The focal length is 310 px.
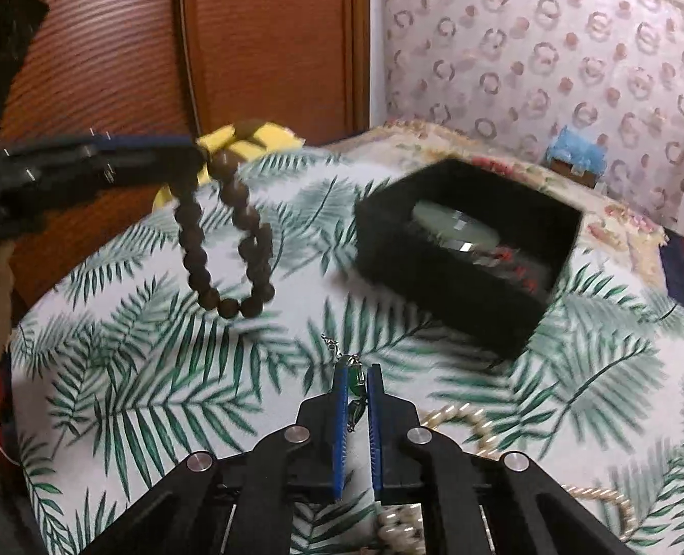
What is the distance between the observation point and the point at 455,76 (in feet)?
5.364

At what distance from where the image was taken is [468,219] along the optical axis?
9.20 inches

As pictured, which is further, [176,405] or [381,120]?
[381,120]

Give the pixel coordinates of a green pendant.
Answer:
(357, 384)

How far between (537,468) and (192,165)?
15.6 cm

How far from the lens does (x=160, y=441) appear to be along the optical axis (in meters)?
0.137

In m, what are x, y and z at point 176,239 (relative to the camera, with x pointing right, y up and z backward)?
(-0.166, 0.040, -0.282)

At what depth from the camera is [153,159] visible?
0.099m

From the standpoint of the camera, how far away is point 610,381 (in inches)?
5.43

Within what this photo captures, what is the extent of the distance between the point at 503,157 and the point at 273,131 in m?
0.960

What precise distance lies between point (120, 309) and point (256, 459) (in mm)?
224

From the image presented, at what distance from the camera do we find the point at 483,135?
1.767 metres

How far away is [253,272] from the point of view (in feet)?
0.513

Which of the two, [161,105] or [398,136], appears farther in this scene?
[398,136]

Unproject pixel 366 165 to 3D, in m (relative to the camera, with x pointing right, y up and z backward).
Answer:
(0.028, 0.136, -0.362)

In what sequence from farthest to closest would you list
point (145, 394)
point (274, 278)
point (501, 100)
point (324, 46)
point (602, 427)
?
1. point (501, 100)
2. point (324, 46)
3. point (274, 278)
4. point (145, 394)
5. point (602, 427)

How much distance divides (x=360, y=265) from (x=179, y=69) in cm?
87.1

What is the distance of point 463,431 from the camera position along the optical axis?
13.5 cm
